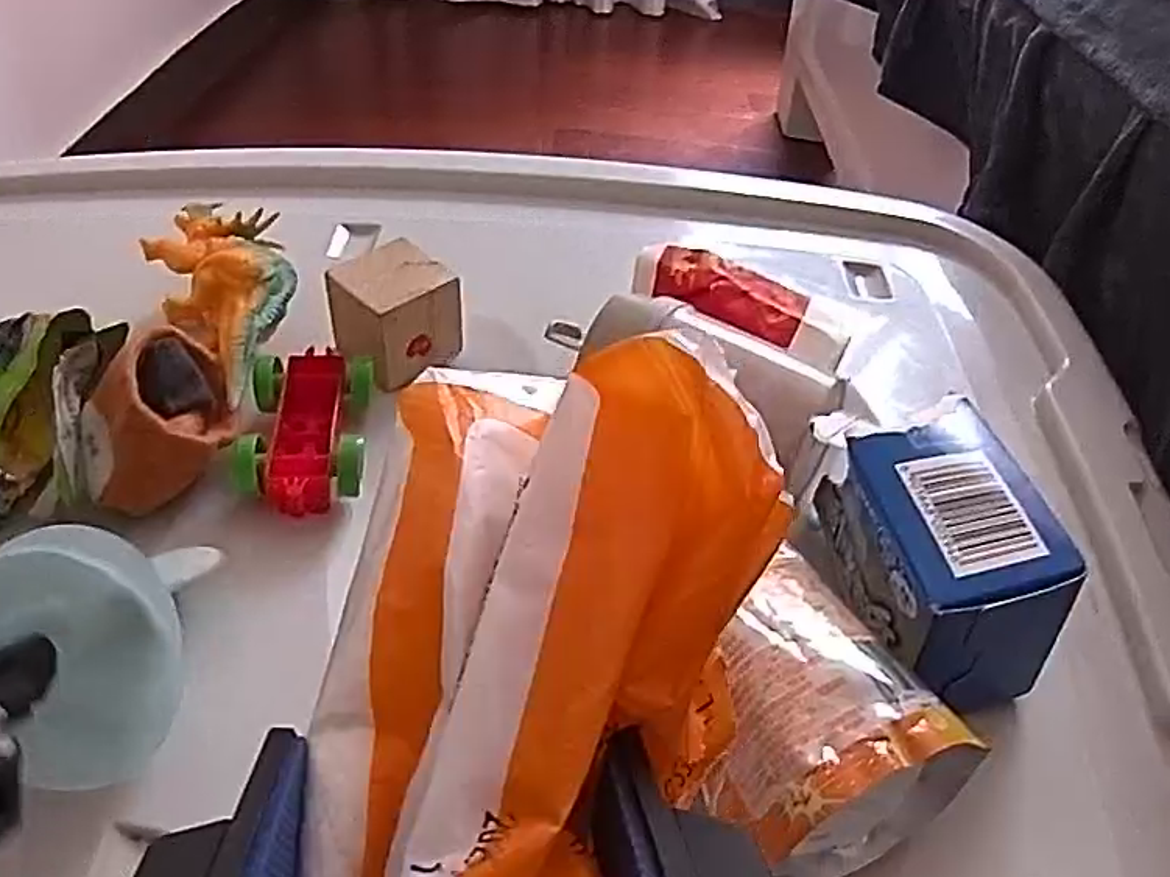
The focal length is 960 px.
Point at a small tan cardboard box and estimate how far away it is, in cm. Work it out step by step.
Pixel: (396, 306)
Opposite edges: (334, 343), (458, 281)
Apparent size = √((458 − 334)² + (343 − 281)²) = 139 px
True size ≈ 4.9 cm
Distance = focal length × true size / apparent size = 960 × 4.9 / 139 = 33.8 cm
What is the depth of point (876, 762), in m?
0.181
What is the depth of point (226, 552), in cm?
28.5
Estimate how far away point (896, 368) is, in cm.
34.7
